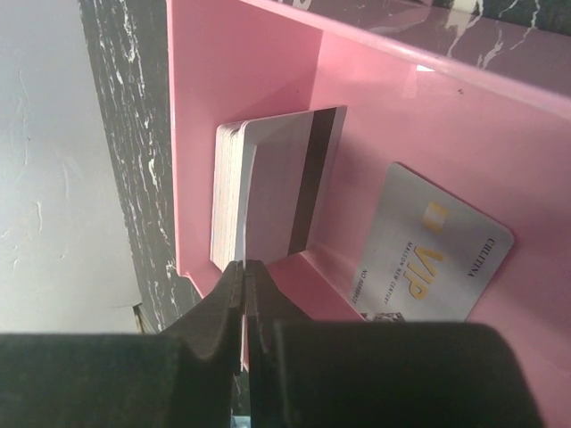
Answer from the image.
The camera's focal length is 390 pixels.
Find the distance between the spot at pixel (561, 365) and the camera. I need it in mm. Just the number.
138
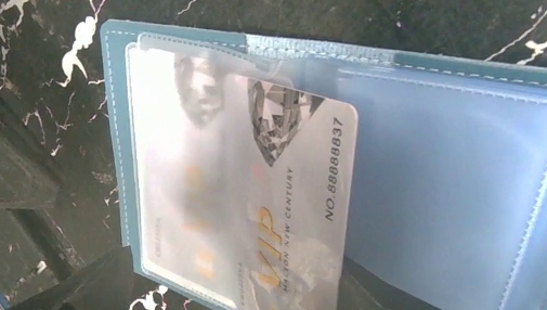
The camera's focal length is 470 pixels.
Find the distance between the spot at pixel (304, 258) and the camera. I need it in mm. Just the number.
124
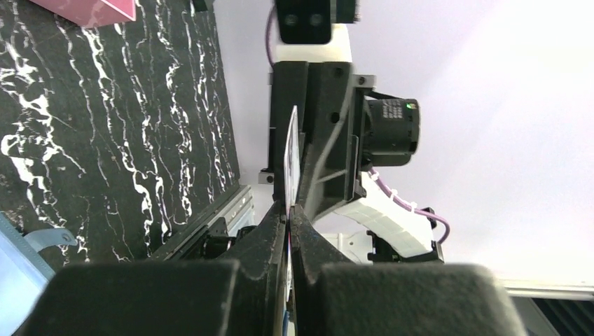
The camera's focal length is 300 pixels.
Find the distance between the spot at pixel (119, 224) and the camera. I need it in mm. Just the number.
412
